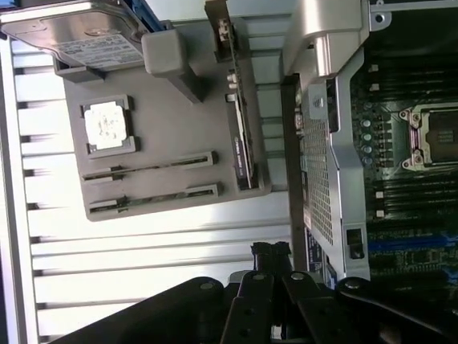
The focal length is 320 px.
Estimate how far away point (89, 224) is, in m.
0.369
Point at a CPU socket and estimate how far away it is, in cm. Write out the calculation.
Position in the image: (446, 130)
Endpoints: (443, 103), (447, 169)
Size in the image = √((447 − 443)² + (169 − 103)²) = 66 px
True size ≈ 7.5 cm
Distance from the camera = focal length × true size / size in the image = 320 × 7.5 / 66 = 36.4 cm
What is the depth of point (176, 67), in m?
0.225
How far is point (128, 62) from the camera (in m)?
0.334
